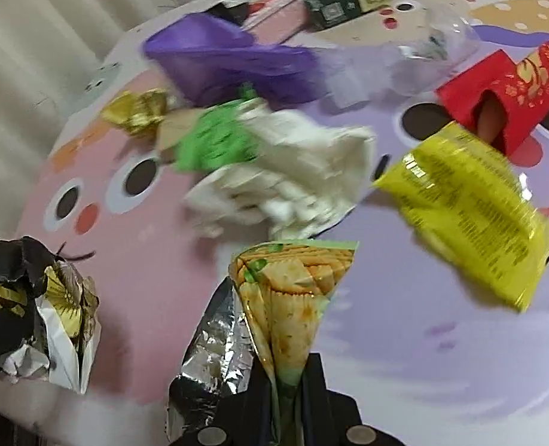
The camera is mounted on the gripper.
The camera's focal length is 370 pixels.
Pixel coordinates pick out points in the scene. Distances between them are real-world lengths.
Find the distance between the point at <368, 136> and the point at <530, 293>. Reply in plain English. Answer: roughly 4.7 in
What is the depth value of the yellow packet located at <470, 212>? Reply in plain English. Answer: Roughly 6.8 in from the viewpoint.
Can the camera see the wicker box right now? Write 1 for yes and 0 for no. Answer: 0
